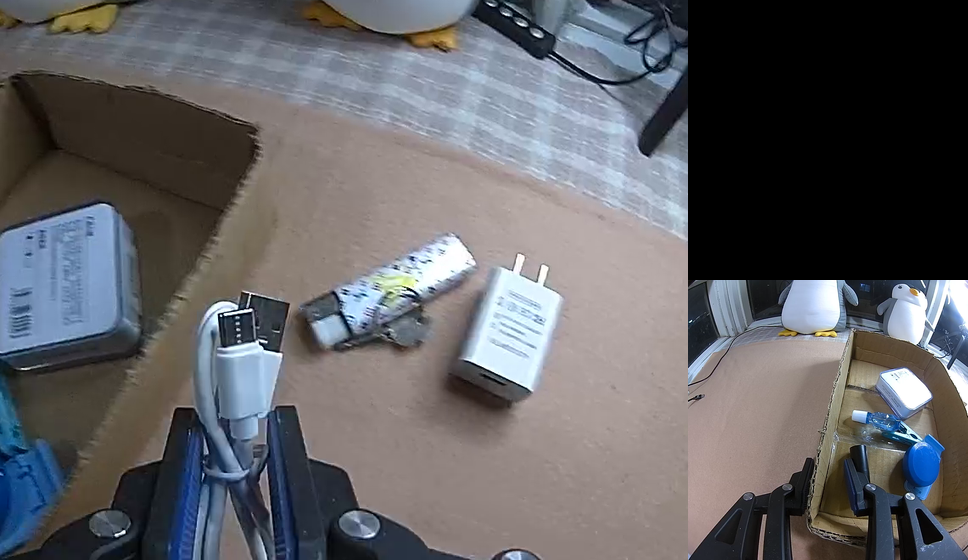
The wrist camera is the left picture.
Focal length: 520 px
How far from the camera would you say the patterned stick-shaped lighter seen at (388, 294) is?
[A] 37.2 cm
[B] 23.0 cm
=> [B] 23.0 cm
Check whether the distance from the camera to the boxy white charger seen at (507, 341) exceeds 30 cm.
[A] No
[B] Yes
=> [A] No
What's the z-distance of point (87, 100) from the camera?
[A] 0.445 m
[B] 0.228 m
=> [B] 0.228 m
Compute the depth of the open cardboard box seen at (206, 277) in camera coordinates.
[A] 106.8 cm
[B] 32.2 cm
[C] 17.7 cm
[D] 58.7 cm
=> [C] 17.7 cm
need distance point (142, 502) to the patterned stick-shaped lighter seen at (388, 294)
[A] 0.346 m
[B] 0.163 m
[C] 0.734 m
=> [B] 0.163 m
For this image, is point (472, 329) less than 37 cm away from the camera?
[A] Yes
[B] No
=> [A] Yes
